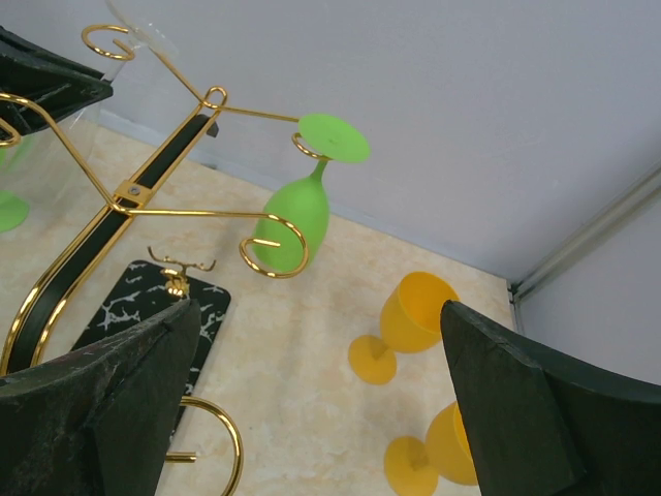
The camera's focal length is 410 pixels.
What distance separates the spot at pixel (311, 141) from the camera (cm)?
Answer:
In camera coordinates, the spot at pixel (311, 141) has a depth of 37.4 centimetres.
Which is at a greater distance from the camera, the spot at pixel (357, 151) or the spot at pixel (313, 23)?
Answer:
Of the pair the spot at pixel (357, 151) and the spot at pixel (313, 23), the one farther out is the spot at pixel (313, 23).
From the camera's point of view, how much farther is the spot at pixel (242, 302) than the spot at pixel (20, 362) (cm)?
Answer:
In this image, the spot at pixel (242, 302) is behind the spot at pixel (20, 362) by roughly 35.9 centimetres.
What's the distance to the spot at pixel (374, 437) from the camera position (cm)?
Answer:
The spot at pixel (374, 437) appears at a camera distance of 51.3 centimetres.
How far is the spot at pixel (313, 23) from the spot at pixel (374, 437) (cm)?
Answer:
The distance of the spot at pixel (313, 23) from the spot at pixel (374, 437) is about 55.4 centimetres.
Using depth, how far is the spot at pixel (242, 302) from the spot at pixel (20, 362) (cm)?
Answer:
The real-world distance between the spot at pixel (242, 302) and the spot at pixel (20, 362) is approximately 36.1 centimetres.
